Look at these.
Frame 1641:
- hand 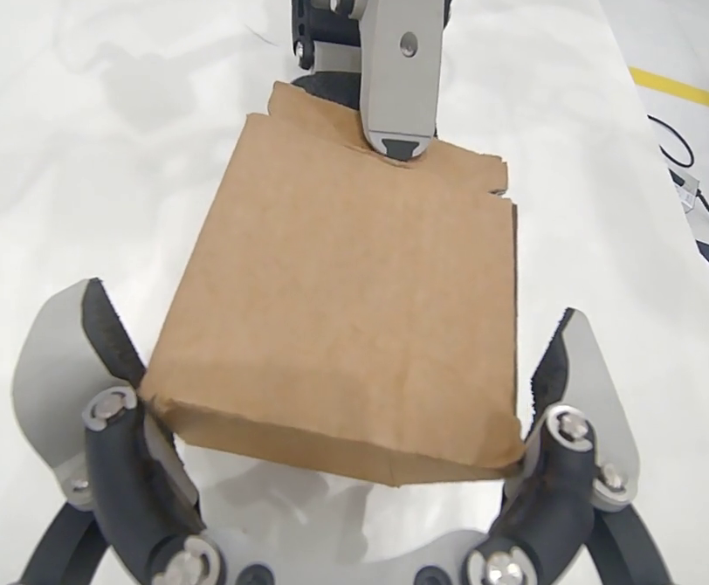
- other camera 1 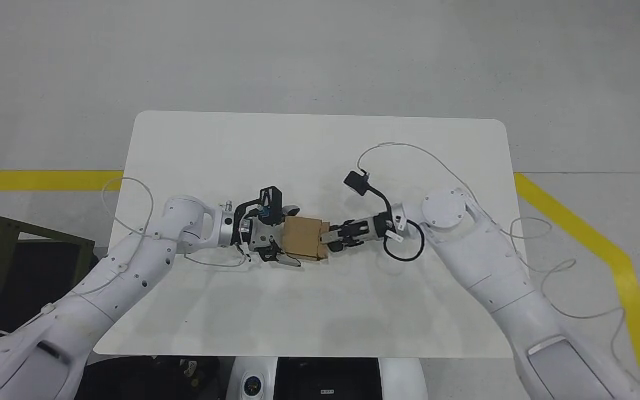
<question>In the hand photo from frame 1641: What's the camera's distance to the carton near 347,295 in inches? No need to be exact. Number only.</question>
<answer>4</answer>
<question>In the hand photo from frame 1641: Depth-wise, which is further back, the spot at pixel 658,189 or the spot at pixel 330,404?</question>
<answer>spot at pixel 658,189</answer>
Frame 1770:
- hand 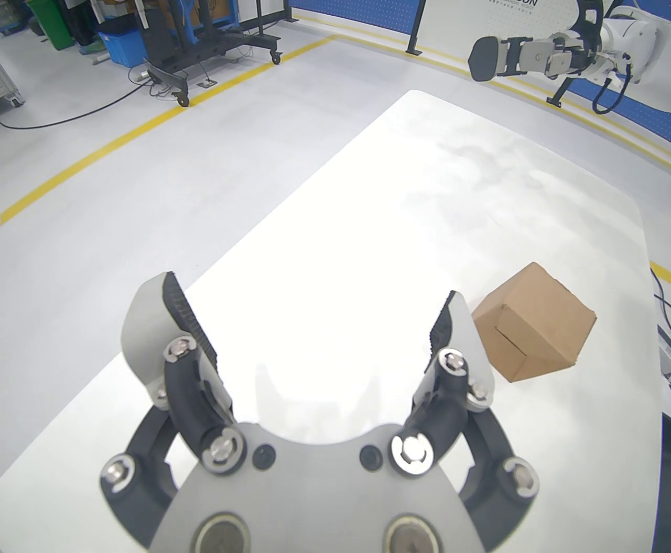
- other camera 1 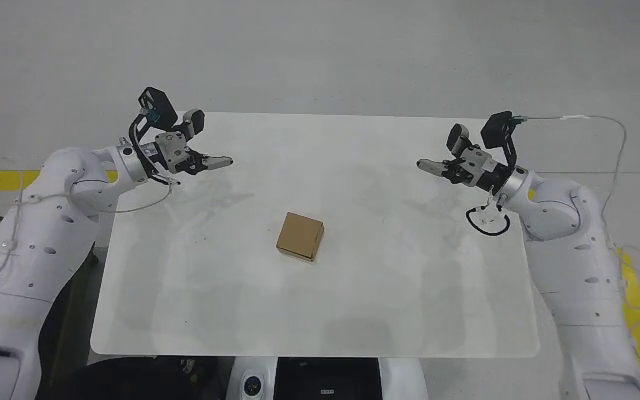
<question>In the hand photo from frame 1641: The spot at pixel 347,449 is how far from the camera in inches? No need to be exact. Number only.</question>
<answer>4</answer>
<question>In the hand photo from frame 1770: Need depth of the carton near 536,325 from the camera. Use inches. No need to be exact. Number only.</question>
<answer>9</answer>
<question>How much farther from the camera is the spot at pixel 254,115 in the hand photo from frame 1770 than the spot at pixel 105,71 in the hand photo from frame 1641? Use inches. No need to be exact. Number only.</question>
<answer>56</answer>
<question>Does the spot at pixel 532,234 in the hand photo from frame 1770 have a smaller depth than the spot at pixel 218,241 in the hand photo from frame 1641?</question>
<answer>nope</answer>
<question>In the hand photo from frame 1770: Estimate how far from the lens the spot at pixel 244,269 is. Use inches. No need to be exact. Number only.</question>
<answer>12</answer>
